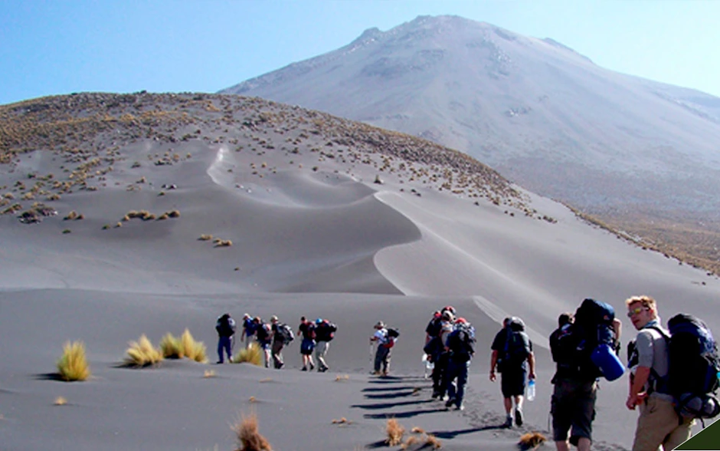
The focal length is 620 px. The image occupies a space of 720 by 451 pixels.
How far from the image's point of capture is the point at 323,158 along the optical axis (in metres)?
52.6

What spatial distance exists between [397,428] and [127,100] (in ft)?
228

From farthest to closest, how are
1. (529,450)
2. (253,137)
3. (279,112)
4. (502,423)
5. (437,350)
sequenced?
(279,112), (253,137), (437,350), (502,423), (529,450)

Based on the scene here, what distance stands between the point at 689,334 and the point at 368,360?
39.4 feet

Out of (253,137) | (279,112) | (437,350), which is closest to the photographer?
(437,350)

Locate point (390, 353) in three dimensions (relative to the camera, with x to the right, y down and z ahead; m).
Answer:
(0.71, 2.98, 14.51)

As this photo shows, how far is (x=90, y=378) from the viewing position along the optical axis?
9.55 m

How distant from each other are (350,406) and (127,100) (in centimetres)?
6690

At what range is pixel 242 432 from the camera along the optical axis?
6113 millimetres

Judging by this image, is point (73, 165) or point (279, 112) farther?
point (279, 112)

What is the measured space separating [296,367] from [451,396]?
24.3 feet

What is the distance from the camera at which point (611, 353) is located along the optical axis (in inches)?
213

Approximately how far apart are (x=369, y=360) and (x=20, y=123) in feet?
188

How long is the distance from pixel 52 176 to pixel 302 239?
2221 centimetres

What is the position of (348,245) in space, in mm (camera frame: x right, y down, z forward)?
(-543, 955, 30391)

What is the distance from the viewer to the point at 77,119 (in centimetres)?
6038

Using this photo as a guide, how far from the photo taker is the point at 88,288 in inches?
938

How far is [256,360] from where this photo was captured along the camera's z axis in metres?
14.1

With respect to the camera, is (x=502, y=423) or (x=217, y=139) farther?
(x=217, y=139)

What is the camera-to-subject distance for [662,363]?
496 centimetres

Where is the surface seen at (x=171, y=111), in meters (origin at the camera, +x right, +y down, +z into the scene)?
(-19.19, -11.56, 63.12)

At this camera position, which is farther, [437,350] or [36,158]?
[36,158]

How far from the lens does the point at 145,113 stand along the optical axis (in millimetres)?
61281
